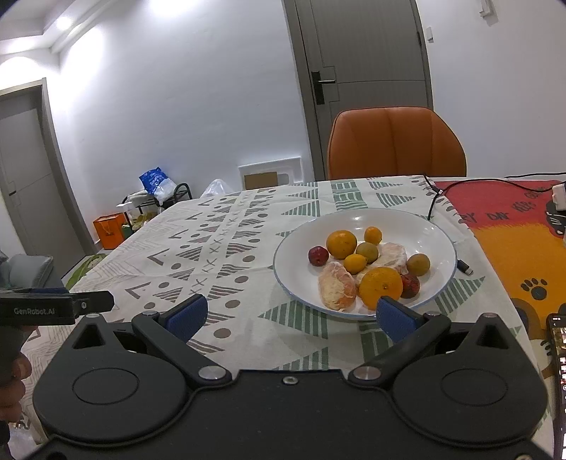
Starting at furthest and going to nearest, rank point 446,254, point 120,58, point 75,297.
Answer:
point 120,58
point 446,254
point 75,297

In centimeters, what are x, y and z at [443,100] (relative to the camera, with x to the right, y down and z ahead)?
(94.9, -82.9, 128.5)

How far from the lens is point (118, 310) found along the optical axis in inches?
12.26

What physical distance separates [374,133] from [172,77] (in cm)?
165.2

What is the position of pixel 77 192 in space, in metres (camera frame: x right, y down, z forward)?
(-2.220, -0.432, 2.058)

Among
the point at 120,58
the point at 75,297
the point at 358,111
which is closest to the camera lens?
the point at 75,297

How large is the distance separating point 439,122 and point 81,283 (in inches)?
42.78

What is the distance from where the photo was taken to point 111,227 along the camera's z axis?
2.154 m

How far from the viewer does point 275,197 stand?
57.5cm

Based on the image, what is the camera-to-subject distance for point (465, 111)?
1.059 metres

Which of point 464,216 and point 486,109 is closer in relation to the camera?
point 464,216

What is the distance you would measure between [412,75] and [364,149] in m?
1.148

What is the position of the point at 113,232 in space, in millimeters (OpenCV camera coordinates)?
(-1748, -11, 2177)

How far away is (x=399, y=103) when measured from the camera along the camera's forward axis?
150.7 centimetres

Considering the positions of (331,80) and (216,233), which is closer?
(216,233)

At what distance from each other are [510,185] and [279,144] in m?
1.534

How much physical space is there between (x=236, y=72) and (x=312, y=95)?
0.555 meters

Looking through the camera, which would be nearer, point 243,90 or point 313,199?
point 313,199

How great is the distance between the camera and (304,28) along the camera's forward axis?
135.2 cm

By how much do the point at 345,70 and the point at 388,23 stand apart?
1.625 feet

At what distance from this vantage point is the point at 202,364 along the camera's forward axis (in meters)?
0.059

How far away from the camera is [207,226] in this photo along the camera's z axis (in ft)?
1.681

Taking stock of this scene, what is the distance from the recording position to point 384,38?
1306mm
